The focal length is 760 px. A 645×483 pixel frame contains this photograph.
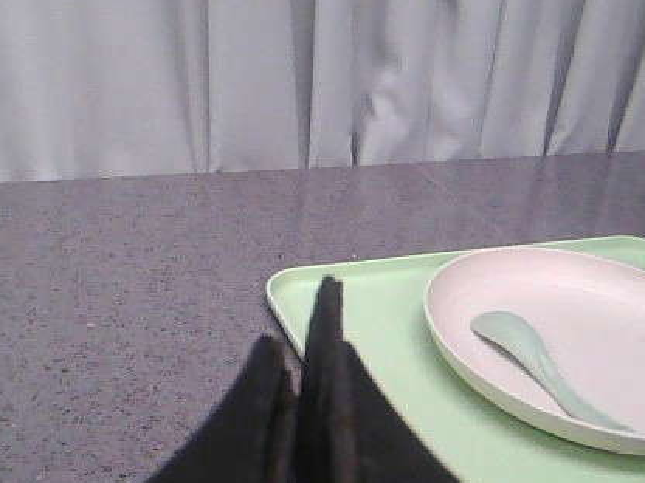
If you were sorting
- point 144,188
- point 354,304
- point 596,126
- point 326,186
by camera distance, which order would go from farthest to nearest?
point 596,126
point 326,186
point 144,188
point 354,304

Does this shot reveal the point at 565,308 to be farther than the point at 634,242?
No

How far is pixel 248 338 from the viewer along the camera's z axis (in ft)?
1.697

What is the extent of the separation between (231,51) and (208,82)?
4.0 centimetres

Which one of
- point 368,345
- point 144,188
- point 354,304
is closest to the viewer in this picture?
point 368,345

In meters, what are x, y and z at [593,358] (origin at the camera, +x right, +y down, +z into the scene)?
(0.185, 0.080, 0.527)

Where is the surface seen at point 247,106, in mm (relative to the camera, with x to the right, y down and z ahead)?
(-75, -136, 755)

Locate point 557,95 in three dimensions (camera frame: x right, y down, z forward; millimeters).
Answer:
(283, -177, 919)

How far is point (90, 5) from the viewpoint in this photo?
664mm

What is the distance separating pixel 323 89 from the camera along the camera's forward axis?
2.554 ft

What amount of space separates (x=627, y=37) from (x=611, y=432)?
624 millimetres

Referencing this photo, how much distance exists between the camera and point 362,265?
0.602 meters

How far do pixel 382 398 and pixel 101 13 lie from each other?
64.5 centimetres

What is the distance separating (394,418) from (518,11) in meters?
0.801

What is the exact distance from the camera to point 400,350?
51.7 centimetres

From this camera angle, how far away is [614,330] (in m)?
0.561

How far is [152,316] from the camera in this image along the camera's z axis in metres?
0.529

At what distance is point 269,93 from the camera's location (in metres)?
0.757

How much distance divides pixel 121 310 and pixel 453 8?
48.9cm

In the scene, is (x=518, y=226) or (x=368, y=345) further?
(x=518, y=226)

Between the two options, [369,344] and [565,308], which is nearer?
[369,344]

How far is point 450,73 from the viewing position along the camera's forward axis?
838 millimetres

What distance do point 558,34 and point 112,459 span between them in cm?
68.6
